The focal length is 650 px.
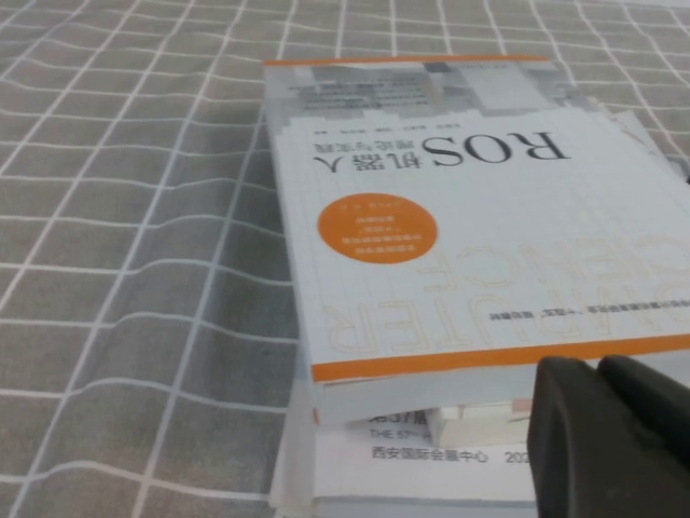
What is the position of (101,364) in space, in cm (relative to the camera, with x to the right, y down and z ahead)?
(-10.4, 4.2, 29.1)

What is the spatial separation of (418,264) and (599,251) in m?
0.077

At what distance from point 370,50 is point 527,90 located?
222 mm

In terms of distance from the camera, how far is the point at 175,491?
24.3cm

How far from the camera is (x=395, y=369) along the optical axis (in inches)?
8.66

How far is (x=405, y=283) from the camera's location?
0.829ft

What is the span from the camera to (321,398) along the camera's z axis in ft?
0.727

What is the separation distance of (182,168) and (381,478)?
253mm

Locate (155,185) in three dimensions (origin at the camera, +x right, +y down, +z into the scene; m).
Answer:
(-0.112, -0.051, 0.404)

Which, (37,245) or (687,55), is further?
(687,55)

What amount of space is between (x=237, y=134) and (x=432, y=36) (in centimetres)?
25.4

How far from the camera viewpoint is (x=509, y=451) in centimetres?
24.6

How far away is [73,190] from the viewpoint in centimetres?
39.9

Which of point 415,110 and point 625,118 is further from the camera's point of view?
point 625,118

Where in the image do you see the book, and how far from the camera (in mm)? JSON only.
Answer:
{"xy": [431, 216], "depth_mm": 287}

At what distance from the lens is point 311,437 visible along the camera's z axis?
0.852ft

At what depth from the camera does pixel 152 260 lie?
0.346 m

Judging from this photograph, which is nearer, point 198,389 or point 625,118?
point 198,389
